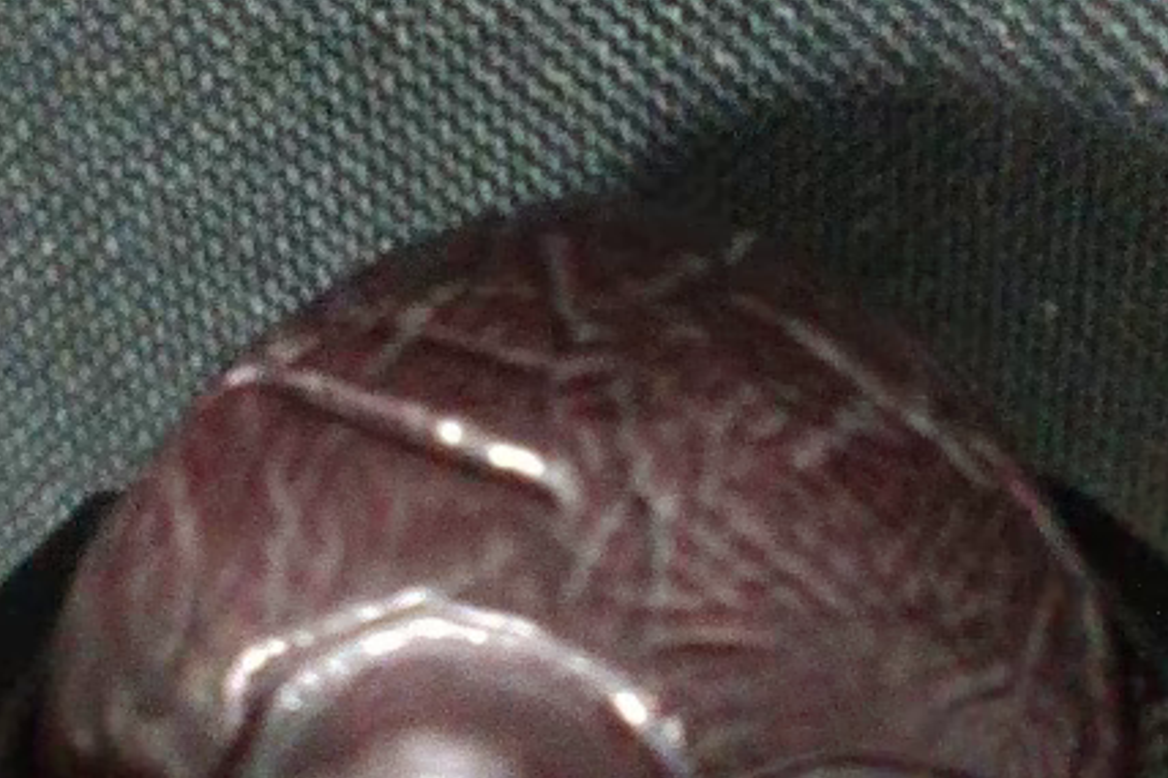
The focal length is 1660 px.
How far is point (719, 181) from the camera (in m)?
0.131
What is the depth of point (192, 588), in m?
0.081
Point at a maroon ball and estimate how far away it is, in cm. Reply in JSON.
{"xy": [577, 525], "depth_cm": 7.7}
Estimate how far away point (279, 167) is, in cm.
13.4
